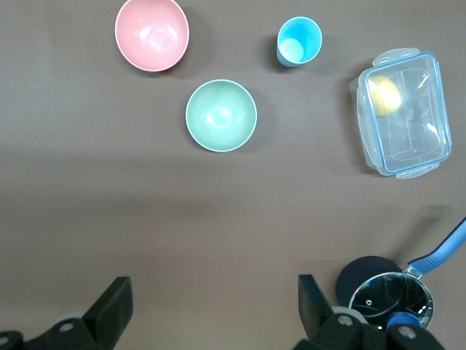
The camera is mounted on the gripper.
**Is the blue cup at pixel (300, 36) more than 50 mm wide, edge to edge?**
Yes

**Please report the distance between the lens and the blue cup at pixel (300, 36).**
Roughly 537 mm

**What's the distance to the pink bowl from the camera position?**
Roughly 546 mm

